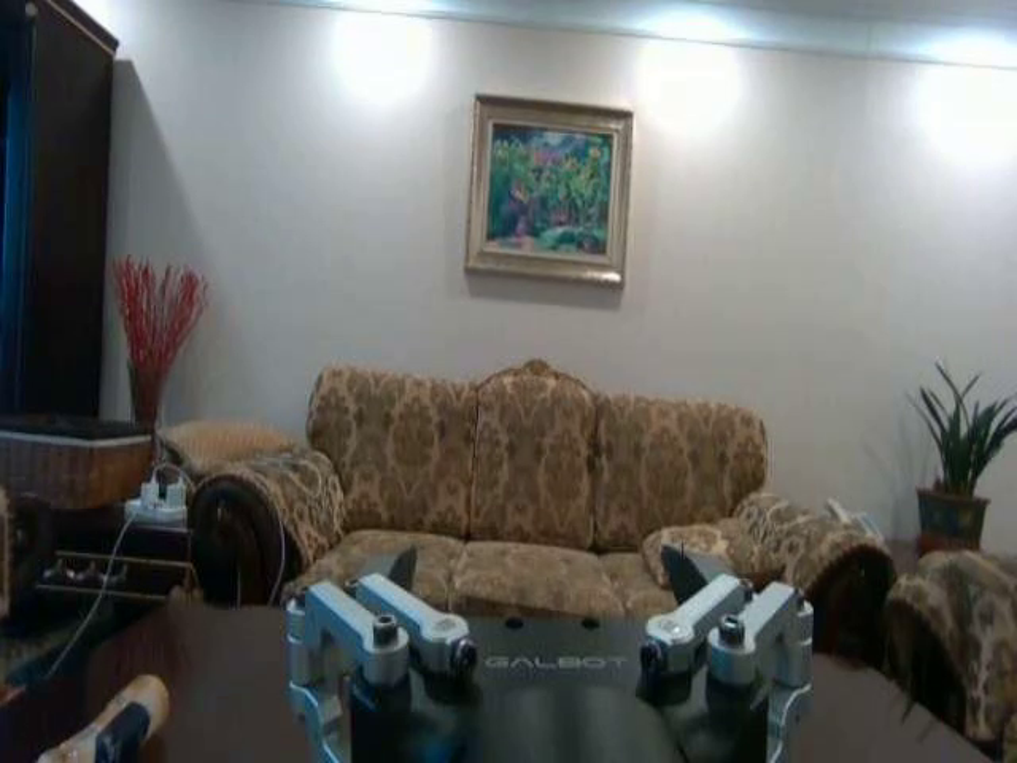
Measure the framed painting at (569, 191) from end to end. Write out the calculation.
Actual size ≈ 79.0 cm
Endpoints: (470, 184), (629, 196)
Size in the image = √((629 - 470)² + (196 - 184)²) = 159 px
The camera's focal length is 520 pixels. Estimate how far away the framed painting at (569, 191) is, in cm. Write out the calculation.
Depth = focal length · actual size / size in the image = 520 · 79.0 / 159 = 258.4 cm
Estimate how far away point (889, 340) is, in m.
2.579
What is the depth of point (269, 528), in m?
1.657
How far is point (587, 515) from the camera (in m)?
2.230
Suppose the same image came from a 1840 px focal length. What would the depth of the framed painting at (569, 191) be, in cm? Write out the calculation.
Depth = focal length · actual size / size in the image = 1840 · 79.0 / 159 = 914.2 cm
